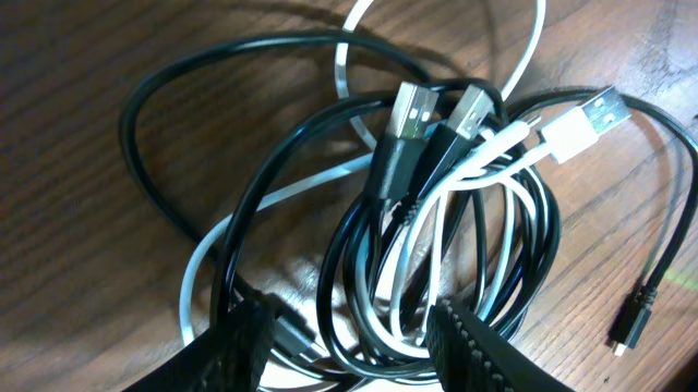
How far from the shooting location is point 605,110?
0.110 metres

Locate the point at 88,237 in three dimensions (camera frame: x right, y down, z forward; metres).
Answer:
(-0.073, 0.011, 0.097)

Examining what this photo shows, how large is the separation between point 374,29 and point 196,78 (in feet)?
0.185

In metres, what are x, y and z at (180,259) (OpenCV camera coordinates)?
(-0.051, 0.019, 0.106)

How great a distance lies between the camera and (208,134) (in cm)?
10.2

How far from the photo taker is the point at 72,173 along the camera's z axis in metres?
0.093

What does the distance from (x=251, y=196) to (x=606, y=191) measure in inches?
6.08

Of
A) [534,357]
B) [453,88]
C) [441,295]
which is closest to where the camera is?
[453,88]

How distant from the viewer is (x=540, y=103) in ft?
0.442

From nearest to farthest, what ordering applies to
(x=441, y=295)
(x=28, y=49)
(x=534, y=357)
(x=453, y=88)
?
1. (x=28, y=49)
2. (x=453, y=88)
3. (x=441, y=295)
4. (x=534, y=357)

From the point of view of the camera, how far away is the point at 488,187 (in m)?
0.137

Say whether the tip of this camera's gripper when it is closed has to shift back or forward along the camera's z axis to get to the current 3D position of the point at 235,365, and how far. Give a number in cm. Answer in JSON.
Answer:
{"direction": "back", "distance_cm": 1.7}

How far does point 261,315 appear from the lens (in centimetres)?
9.3

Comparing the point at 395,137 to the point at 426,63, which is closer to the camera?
the point at 395,137

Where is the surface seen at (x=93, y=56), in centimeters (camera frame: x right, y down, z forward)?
(-6.7, -3.6, 9.0)

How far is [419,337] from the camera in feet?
0.432

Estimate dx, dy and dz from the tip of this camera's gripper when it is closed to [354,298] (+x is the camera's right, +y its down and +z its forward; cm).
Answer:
(0.2, -0.2, 1.5)

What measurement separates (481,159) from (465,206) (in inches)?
1.14

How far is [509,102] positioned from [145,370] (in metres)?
0.155

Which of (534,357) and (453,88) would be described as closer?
(453,88)

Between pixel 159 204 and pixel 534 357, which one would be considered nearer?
pixel 159 204

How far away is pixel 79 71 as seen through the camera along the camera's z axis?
9.0cm

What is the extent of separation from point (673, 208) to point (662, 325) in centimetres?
6.4

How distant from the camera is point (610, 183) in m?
0.158

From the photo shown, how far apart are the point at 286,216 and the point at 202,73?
0.048m

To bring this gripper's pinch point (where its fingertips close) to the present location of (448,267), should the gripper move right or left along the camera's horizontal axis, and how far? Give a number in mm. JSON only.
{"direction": "right", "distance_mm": 39}

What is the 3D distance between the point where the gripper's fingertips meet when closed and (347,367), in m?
0.031
